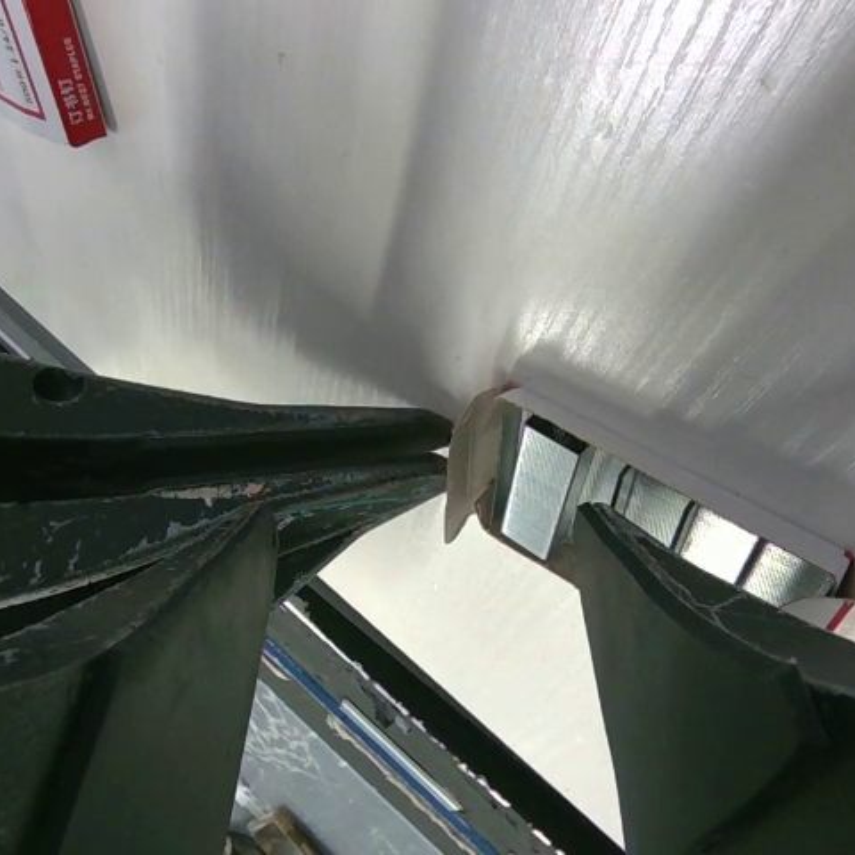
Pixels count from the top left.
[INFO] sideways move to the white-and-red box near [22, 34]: 9.0 centimeters left.
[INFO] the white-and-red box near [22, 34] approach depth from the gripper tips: 9.5 centimeters.
